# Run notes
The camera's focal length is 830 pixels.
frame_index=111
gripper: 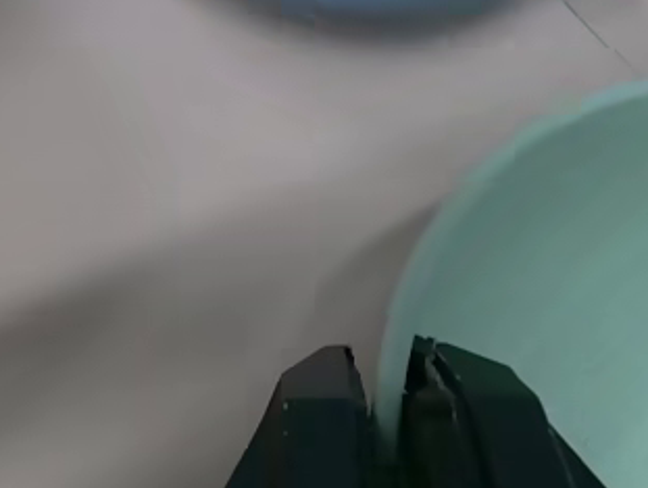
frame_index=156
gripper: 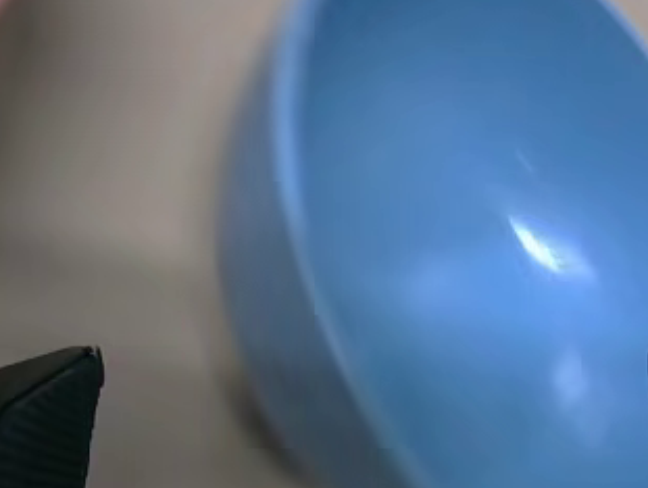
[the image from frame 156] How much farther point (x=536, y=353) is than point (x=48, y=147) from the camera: two inches.
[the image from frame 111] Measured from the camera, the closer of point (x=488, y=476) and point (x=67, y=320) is point (x=488, y=476).
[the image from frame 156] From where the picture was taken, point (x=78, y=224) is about seven inches away.
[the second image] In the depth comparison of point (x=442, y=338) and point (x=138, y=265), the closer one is point (x=138, y=265).
